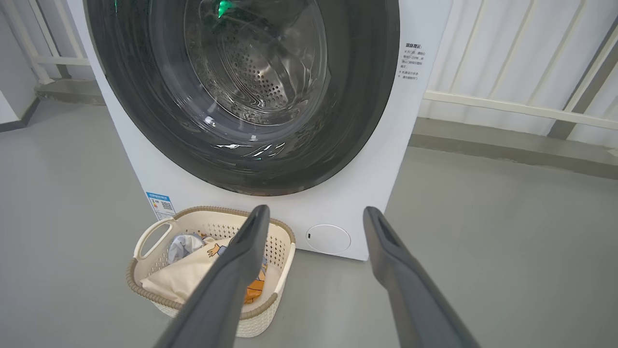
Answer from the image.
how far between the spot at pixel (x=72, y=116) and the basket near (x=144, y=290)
The direct distance between the spot at pixel (x=72, y=116) and the basket near (x=144, y=290) works out to 138.1 cm.
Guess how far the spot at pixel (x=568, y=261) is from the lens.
The camera sees the spot at pixel (x=568, y=261) at a depth of 61.4 cm.
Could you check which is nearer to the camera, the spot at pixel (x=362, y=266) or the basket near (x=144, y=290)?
Between the spot at pixel (x=362, y=266) and the basket near (x=144, y=290), the one more in the foreground is the basket near (x=144, y=290).
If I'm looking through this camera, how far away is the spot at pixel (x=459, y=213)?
The spot at pixel (x=459, y=213) is at a depth of 76.0 cm.
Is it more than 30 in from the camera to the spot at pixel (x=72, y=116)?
yes
